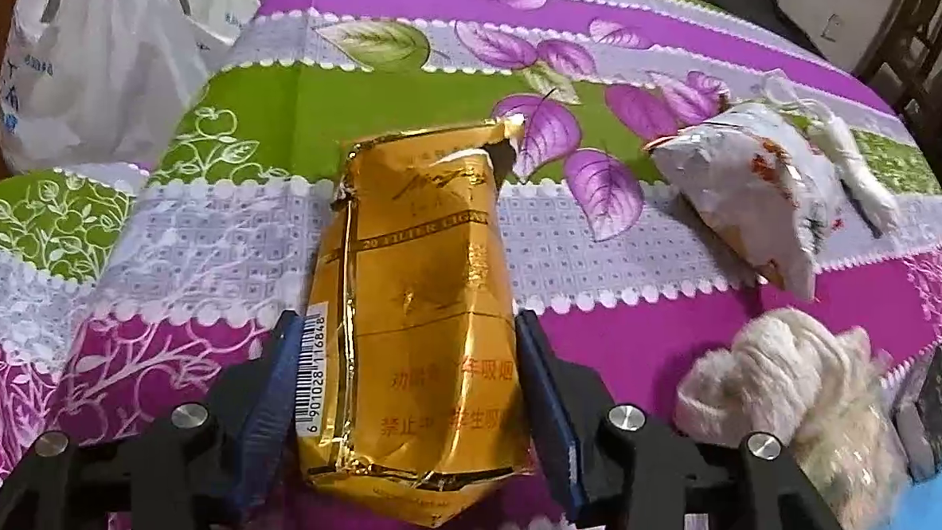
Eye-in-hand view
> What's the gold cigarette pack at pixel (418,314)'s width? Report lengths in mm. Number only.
50
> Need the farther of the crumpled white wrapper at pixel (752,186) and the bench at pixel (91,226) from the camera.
bench
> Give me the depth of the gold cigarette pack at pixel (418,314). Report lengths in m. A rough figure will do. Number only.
0.11
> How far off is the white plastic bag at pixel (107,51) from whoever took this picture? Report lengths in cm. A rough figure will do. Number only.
38
